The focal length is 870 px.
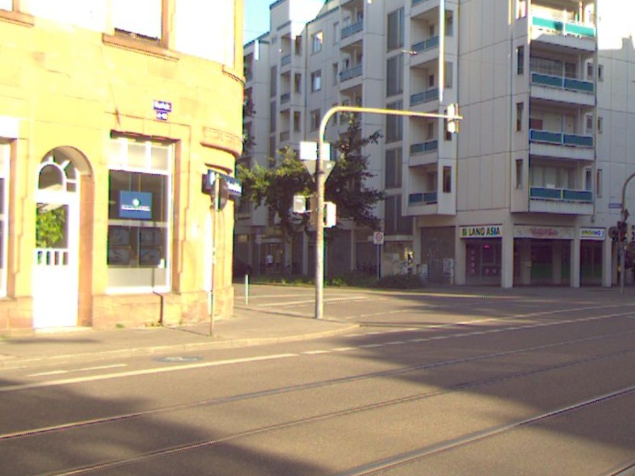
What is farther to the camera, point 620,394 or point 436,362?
point 436,362

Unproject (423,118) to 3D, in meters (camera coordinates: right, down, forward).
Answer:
(6.31, -6.73, 50.59)

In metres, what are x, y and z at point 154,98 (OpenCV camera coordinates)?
(-3.02, -2.54, 17.02)

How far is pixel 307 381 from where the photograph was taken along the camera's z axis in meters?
9.86

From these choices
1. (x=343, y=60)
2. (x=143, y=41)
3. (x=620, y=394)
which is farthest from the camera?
(x=343, y=60)

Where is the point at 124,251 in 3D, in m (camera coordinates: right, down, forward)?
(-4.20, 0.28, 19.98)

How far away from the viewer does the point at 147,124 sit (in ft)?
55.5

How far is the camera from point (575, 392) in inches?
358

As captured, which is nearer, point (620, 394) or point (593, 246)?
point (620, 394)

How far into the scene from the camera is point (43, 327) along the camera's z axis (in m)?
15.0

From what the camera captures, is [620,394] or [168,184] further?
[168,184]

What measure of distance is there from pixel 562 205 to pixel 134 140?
105 ft

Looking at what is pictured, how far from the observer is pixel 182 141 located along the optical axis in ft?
57.7

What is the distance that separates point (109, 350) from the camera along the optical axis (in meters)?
12.9

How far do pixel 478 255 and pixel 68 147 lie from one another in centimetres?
3488

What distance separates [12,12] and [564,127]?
111 ft

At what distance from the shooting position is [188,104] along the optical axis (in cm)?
1767

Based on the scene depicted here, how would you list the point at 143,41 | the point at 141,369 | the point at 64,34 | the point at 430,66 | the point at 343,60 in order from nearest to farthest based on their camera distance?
the point at 141,369, the point at 64,34, the point at 143,41, the point at 430,66, the point at 343,60

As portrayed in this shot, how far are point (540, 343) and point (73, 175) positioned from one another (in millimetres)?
8767

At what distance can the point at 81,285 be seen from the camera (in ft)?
52.6

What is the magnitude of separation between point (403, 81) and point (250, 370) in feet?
135

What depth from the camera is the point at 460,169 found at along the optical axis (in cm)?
4691

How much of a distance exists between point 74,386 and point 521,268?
1662 inches
